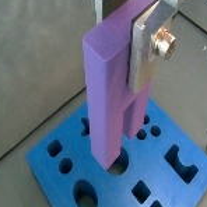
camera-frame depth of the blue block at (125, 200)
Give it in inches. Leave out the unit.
13.0
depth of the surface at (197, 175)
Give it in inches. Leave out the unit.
13.6
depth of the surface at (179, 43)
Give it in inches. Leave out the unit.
22.6
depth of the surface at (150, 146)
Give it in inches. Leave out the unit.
14.7
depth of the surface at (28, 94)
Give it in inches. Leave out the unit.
17.0
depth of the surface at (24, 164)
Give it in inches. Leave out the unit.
16.5
